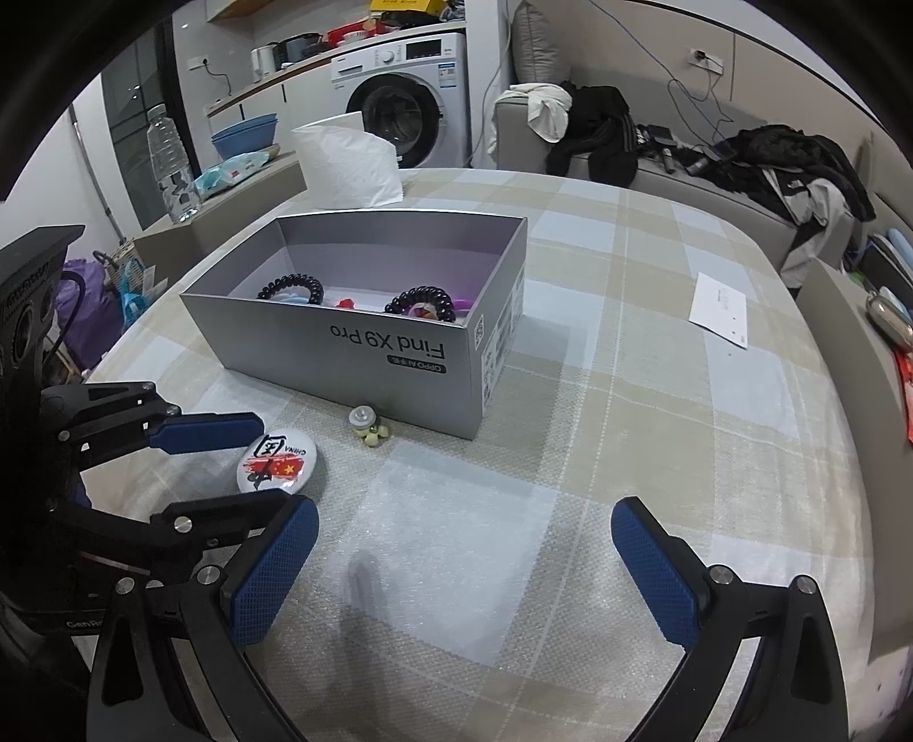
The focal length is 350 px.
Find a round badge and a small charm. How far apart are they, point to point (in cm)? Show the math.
Round badge: pixel (280, 459), depth ≈ 14.0 cm
Small charm: pixel (363, 418), depth ≈ 15.3 cm
Difference across the image ≈ 4.1 cm
Depth difference = 15.3 - 14.0 = 1.3 cm
Straight-line distance = sqrt(difference across the image^2 + depth difference^2) = sqrt(4.1^2 + 1.3^2) = 4.3 cm
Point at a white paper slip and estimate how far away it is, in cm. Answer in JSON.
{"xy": [718, 307], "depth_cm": 21.4}
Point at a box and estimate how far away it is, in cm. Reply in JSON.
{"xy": [432, 374], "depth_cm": 12.8}
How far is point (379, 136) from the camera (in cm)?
118.8
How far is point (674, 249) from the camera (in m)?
0.275
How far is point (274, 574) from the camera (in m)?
0.073
